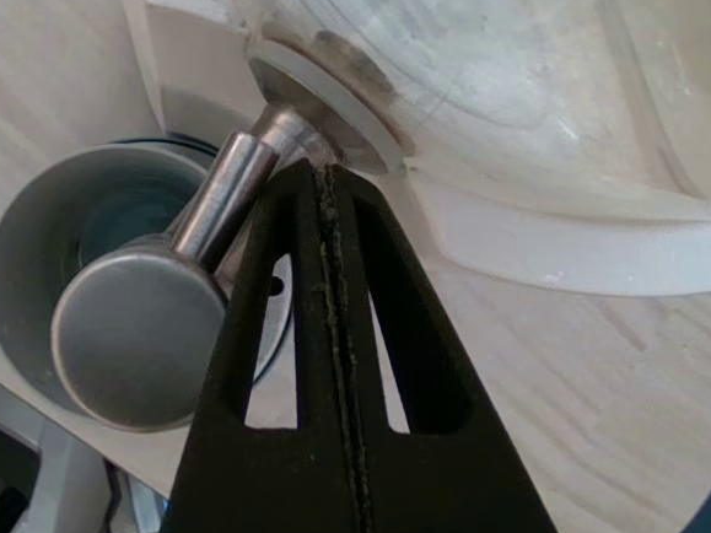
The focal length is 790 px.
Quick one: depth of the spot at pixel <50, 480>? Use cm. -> Approx. 88.5 cm
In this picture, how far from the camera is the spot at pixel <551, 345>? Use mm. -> Approx. 401 mm
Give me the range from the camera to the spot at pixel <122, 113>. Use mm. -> Approx. 361 mm
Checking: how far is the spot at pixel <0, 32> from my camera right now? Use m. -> Approx. 0.350 m
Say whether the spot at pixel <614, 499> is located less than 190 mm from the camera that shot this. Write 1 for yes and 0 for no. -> 0
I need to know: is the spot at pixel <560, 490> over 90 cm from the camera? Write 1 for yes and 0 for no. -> 0
